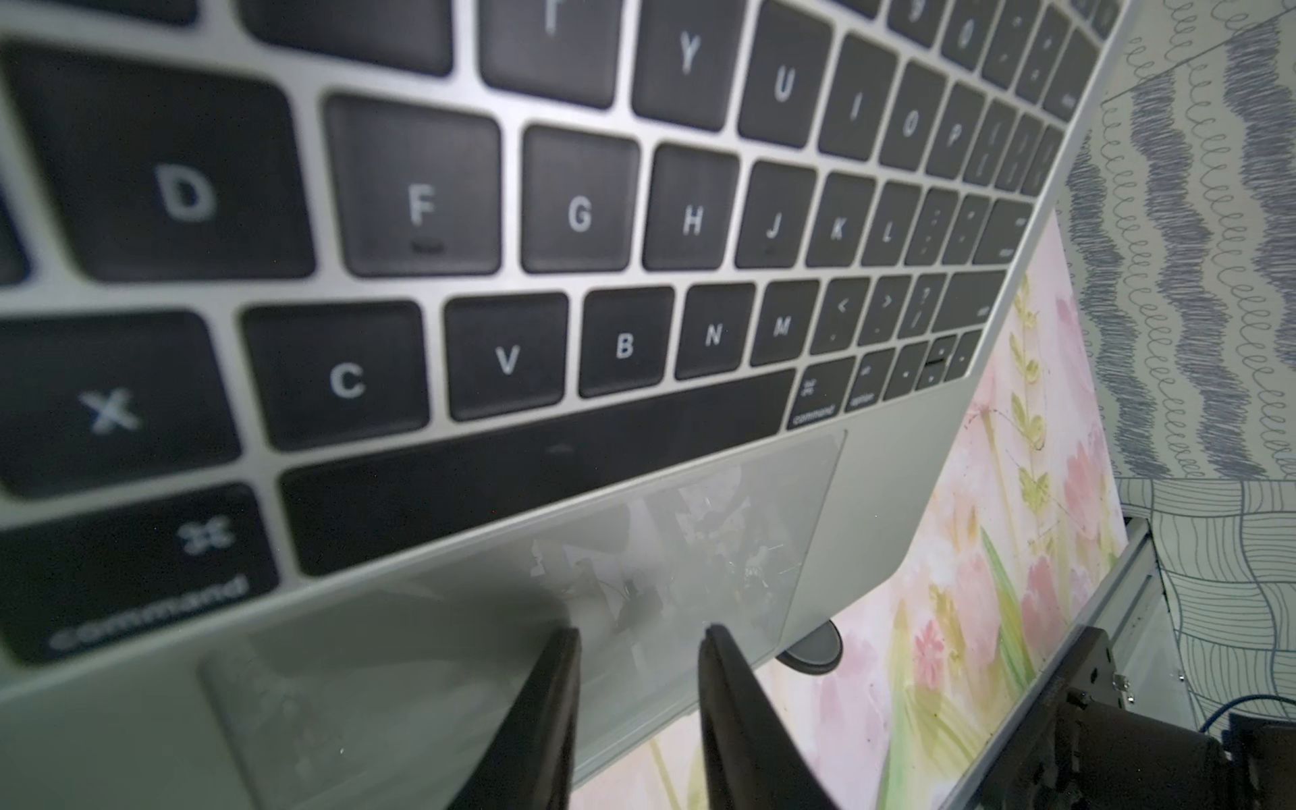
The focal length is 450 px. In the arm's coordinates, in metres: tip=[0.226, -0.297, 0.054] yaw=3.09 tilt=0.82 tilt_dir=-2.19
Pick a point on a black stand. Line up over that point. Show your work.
Black stand: at (812, 656)
Spot straight below the gripper: (620, 639)
Error right in the image ≈ 0.094 m
Error up in the image ≈ -0.025 m
Image right, in the arm's axes = (cos(yaw), sin(yaw)) = (cos(3.09), sin(3.09)) = (-0.999, 0.052)
Image up, in the arm's axes = (-sin(yaw), cos(yaw)) = (-0.052, -0.999)
Move = error right × image right + error up × image up = 0.094 × (-0.999, 0.052) + (-0.025) × (-0.052, -0.999) = (-0.093, 0.030) m
Target = tip + move = (0.226, -0.297) + (-0.093, 0.030) = (0.133, -0.267) m
Distance to move = √((-0.093)² + 0.030²) = 0.098 m
Lined up already (within 0.02 m)? 0.098 ≥ 0.02, so no
